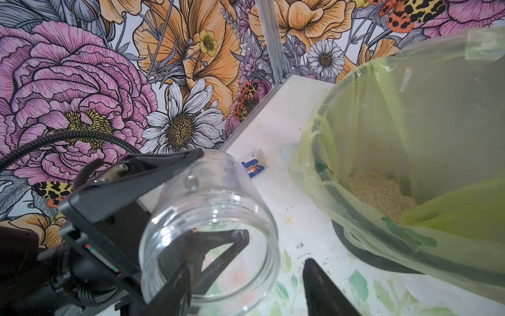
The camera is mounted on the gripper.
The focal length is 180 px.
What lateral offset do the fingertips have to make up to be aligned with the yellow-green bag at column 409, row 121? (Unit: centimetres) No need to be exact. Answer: Something like 22 centimetres to the right.
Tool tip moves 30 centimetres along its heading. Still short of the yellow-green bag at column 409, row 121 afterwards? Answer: nope
